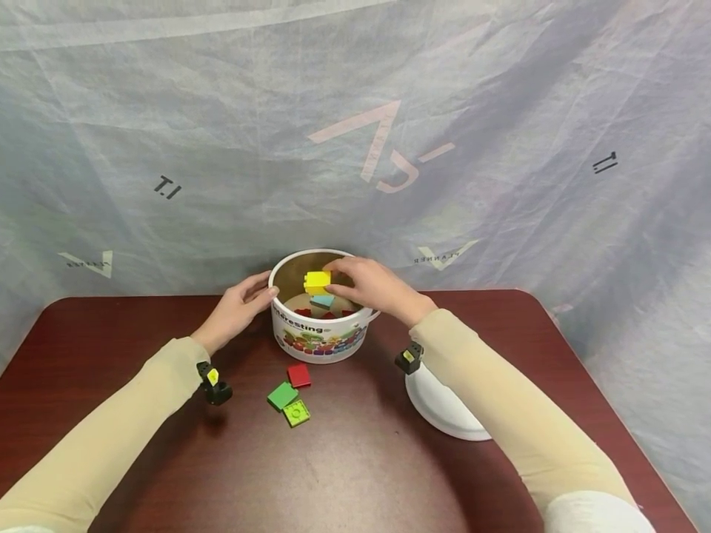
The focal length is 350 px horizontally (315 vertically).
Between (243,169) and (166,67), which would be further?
(243,169)

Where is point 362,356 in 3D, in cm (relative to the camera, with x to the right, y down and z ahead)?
(1.2, 18.0, 63.5)

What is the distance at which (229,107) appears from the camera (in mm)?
366

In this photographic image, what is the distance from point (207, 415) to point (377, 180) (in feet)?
1.532

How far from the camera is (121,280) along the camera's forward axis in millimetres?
618

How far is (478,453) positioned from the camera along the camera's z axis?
54.0 centimetres

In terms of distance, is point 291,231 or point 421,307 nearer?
point 421,307

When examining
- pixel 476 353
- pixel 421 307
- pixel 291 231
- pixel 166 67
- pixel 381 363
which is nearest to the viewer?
pixel 166 67

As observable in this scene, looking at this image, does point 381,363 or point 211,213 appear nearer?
point 211,213

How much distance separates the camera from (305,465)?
490 millimetres

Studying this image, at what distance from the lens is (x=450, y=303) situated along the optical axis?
2.374ft

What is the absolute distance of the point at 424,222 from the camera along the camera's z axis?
24.92 inches

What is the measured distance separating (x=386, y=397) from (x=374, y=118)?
1.522 feet

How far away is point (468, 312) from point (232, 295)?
1.477ft

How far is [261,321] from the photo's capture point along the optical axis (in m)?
0.649

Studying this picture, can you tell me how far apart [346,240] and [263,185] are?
0.644 feet

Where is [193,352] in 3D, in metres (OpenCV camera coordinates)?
(-0.202, 0.119, 0.417)

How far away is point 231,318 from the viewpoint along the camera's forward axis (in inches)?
18.74

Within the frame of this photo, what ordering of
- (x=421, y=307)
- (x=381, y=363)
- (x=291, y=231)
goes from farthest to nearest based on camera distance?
(x=381, y=363), (x=291, y=231), (x=421, y=307)

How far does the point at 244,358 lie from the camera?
1.938 ft

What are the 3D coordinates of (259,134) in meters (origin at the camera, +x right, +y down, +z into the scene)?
(-0.112, -0.172, 0.400)

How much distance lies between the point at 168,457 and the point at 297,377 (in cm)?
21.9

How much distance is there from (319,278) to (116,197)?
0.313m
